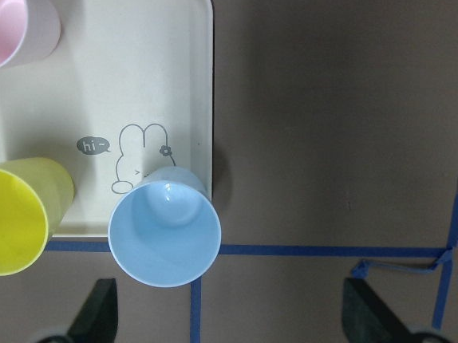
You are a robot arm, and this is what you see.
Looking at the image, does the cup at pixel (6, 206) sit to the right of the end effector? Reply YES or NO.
NO
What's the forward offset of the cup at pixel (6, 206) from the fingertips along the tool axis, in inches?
Still 5.7 inches.
